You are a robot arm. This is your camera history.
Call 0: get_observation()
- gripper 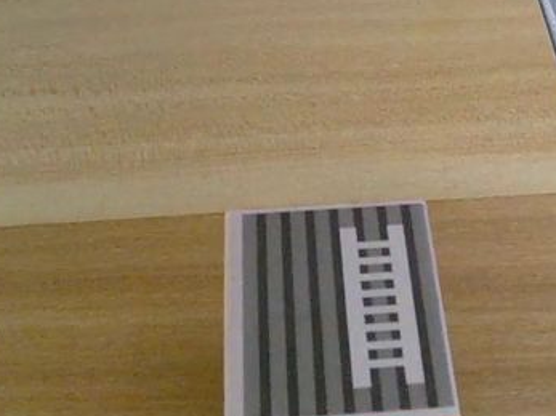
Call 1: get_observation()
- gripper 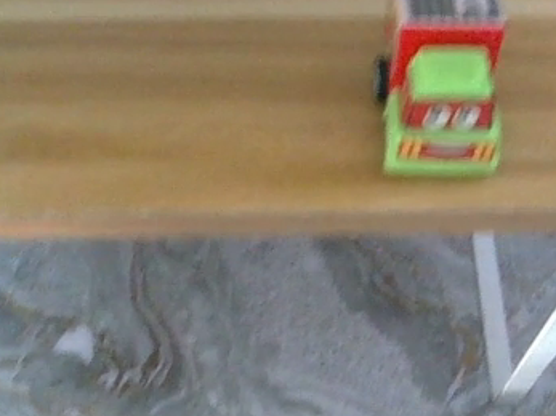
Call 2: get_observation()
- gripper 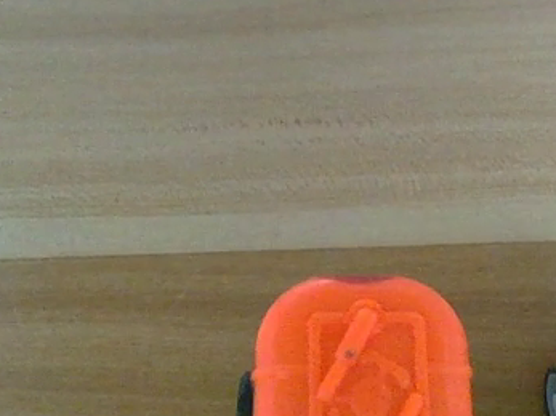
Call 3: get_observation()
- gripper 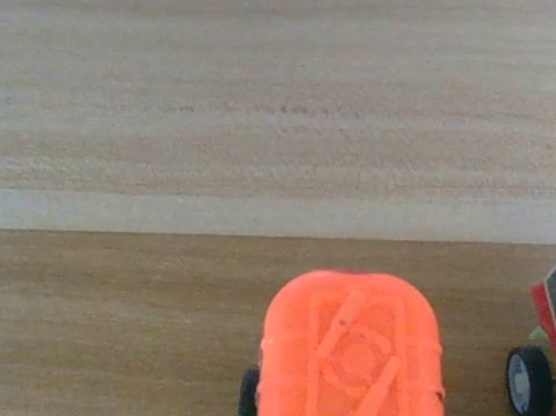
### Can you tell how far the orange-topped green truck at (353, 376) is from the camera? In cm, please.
8.1 centimeters

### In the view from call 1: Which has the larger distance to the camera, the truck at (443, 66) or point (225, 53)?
point (225, 53)

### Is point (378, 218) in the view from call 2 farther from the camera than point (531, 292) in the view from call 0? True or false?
true

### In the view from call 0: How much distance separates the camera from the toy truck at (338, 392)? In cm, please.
6.8 centimeters

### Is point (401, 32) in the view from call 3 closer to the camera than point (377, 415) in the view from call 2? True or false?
false

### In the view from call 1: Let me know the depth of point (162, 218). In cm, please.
17.0 centimeters

